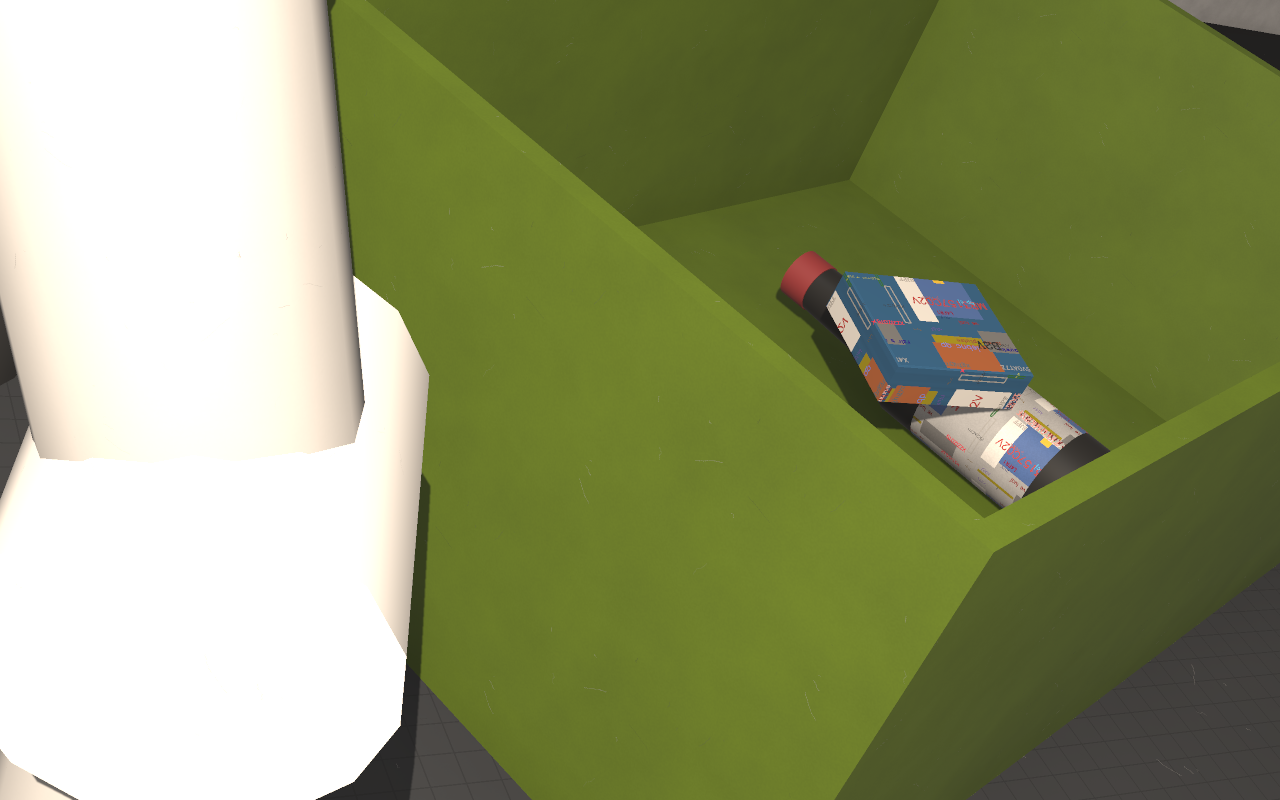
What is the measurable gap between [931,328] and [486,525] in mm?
336

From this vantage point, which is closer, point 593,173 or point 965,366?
point 965,366

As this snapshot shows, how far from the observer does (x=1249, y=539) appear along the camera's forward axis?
33.55 inches

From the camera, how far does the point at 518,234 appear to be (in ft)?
1.946

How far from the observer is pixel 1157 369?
1.084m

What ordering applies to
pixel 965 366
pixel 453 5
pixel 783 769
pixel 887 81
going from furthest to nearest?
pixel 887 81 > pixel 965 366 > pixel 453 5 > pixel 783 769

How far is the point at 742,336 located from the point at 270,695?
0.206 meters

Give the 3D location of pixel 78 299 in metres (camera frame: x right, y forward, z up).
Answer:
(-0.115, 0.351, 0.021)

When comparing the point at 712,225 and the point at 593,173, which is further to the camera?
the point at 712,225

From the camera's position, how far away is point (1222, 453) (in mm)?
651

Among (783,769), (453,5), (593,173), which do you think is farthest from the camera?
(593,173)

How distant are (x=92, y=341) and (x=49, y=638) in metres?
0.072

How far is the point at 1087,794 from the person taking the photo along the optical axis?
776 mm

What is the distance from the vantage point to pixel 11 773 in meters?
0.457

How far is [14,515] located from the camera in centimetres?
37.7

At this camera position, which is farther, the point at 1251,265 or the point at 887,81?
the point at 887,81

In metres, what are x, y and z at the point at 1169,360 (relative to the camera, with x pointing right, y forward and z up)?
(0.332, 1.078, 0.025)

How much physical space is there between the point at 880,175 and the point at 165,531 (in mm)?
884

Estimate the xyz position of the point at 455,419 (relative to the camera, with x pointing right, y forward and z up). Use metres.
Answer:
(-0.068, 0.636, -0.007)

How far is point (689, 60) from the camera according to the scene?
962mm

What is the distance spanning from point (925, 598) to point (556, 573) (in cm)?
15.6

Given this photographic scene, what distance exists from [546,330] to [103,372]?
9.74 inches

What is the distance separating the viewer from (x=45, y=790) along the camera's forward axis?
0.445 metres
